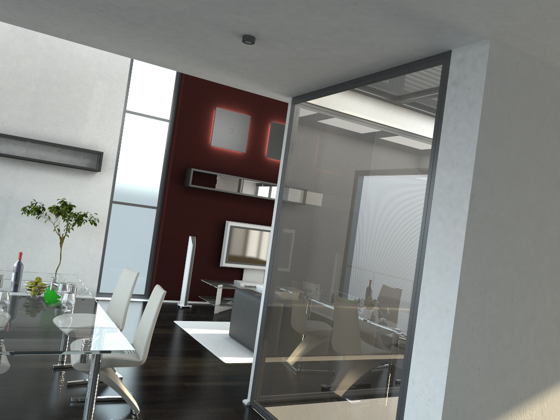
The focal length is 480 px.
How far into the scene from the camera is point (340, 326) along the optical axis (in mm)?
3276

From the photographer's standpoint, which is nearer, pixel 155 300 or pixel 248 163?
pixel 155 300

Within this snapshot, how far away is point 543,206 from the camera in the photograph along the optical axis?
111 inches

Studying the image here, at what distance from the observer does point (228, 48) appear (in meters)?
3.24

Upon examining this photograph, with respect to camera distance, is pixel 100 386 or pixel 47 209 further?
pixel 47 209

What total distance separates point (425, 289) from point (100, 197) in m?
6.13

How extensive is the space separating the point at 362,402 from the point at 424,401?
52 centimetres

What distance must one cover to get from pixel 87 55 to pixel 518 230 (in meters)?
6.81

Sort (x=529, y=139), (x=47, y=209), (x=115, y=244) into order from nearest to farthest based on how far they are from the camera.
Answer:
(x=529, y=139)
(x=47, y=209)
(x=115, y=244)

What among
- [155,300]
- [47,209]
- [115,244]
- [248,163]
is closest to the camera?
[155,300]

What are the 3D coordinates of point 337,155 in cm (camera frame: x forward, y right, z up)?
(356, 42, 40)

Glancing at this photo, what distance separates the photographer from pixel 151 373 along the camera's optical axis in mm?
4630

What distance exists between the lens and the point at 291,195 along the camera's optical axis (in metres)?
4.06

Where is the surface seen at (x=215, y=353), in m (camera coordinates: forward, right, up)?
(5.58, -0.74, -1.65)

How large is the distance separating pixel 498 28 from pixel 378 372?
2004 millimetres

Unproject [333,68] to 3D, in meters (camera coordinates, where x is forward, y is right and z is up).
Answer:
(3.33, 0.37, 0.97)

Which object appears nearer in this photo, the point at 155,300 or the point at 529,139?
the point at 529,139

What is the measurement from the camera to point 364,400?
2980 mm

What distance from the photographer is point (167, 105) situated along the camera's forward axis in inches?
325

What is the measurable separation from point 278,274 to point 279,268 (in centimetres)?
5

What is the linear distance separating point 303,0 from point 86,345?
88.3 inches

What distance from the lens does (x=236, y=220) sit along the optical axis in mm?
8768

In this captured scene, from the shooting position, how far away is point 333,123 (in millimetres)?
3665
